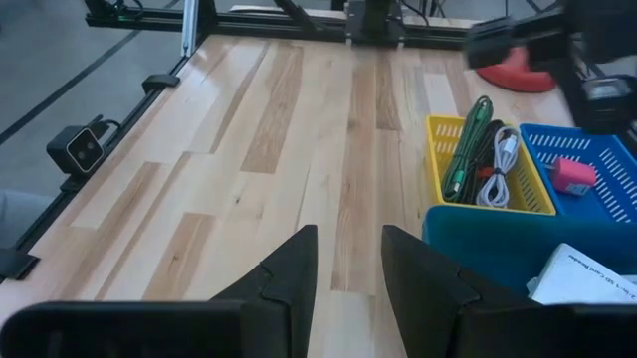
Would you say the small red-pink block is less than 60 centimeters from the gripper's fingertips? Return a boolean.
True

